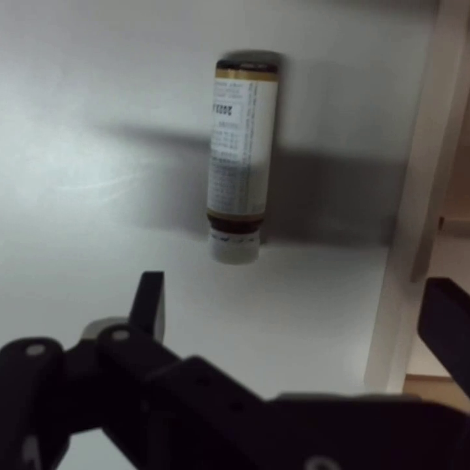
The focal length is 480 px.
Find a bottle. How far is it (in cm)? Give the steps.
Pixel: (245, 77)
Edge pixels: (232, 263), (248, 60)
Size in the image = √((248 − 232)² + (263 − 60)²) = 204 px
Physical size ≈ 7.8 cm
Depth = focal length × physical size / size in the image = 480 × 7.8 / 204 = 18.4 cm
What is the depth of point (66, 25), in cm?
18.5
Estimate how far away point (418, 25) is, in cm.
18.4
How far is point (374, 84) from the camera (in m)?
0.191
